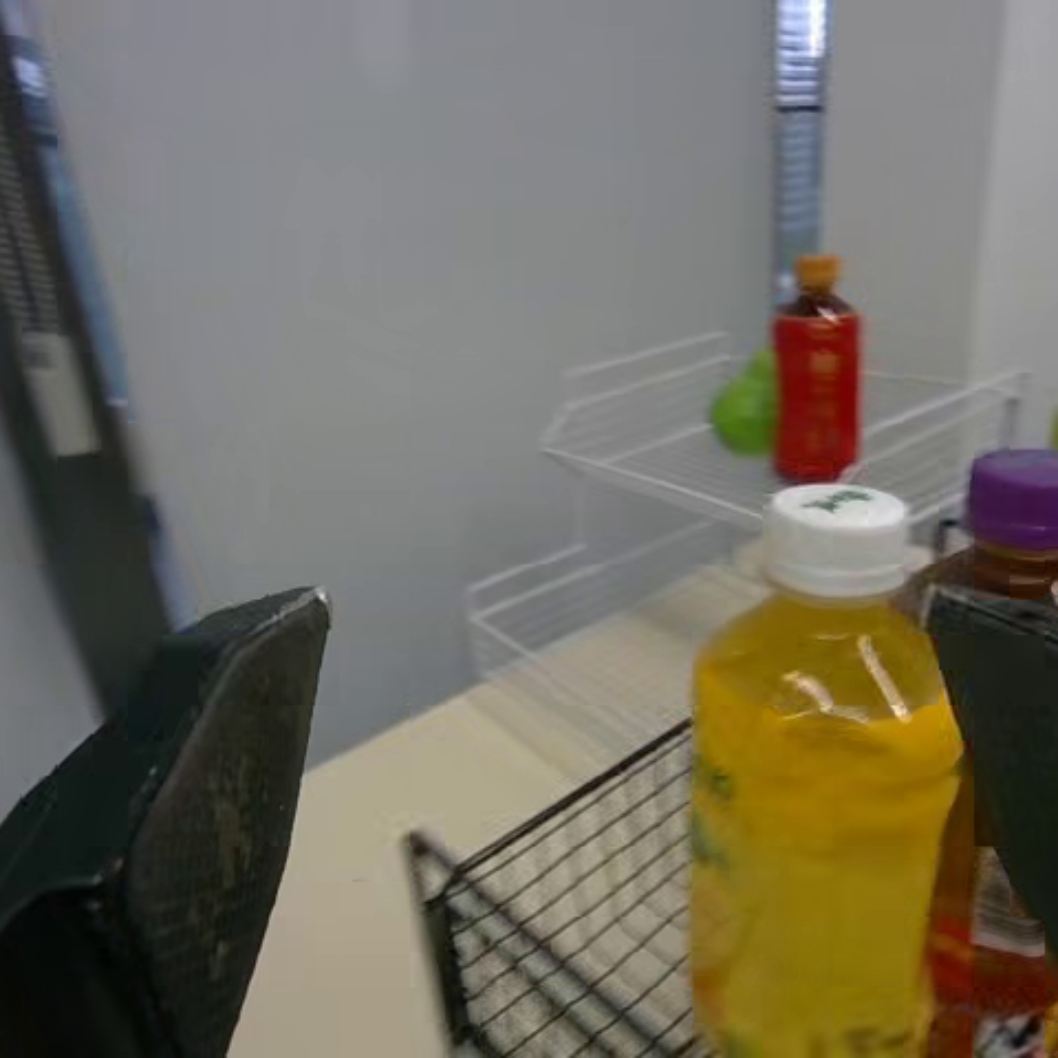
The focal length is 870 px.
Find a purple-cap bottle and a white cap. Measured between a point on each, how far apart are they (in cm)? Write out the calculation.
Purple-cap bottle: pixel (1032, 497), depth ≈ 19.4 cm
White cap: pixel (838, 538), depth ≈ 17.6 cm
Gap in the image plane ≈ 5.1 cm
Depth gap = 19.4 - 17.6 = 1.8 cm
Distance = √(gap in the image plane² + depth gap²) = √(5.1² + 1.8²) = 5.4 cm
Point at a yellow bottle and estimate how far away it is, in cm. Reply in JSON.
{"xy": [827, 748], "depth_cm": 17.8}
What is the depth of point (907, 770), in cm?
18.0
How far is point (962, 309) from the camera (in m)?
0.903
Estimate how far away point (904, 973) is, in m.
0.207
